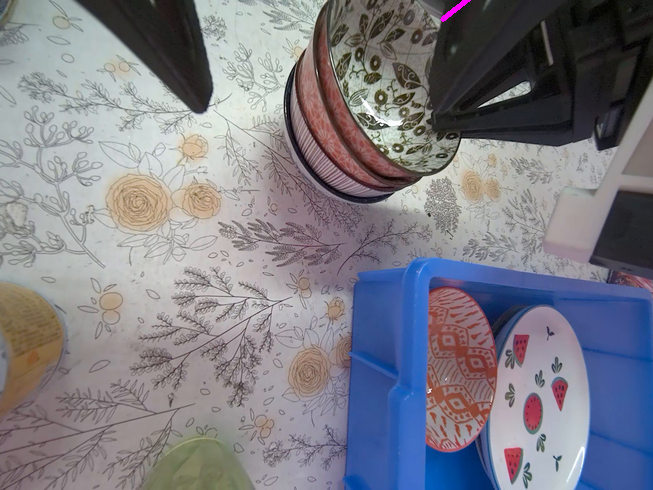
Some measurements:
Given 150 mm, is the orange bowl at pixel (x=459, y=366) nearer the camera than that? no
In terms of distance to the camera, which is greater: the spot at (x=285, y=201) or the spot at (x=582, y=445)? the spot at (x=582, y=445)
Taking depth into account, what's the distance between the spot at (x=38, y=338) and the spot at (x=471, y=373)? 315 mm
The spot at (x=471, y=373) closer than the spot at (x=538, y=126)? no
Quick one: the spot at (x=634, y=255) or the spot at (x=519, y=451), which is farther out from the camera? the spot at (x=519, y=451)
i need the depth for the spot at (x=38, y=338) 140 mm
